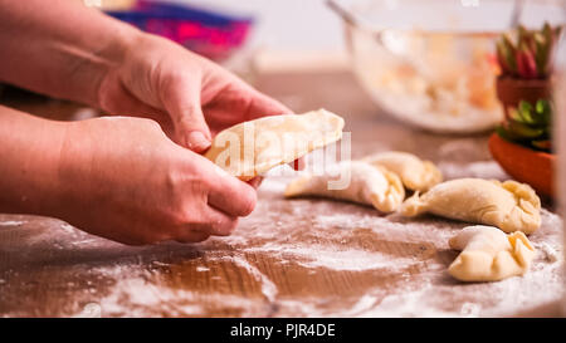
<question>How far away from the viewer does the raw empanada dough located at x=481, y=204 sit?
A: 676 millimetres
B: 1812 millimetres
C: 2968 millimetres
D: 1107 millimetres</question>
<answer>A: 676 millimetres</answer>
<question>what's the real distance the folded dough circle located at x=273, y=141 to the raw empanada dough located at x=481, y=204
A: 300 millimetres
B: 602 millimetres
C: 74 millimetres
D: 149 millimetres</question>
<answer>D: 149 millimetres</answer>
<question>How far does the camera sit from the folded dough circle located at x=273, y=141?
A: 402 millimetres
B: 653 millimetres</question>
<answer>B: 653 millimetres</answer>
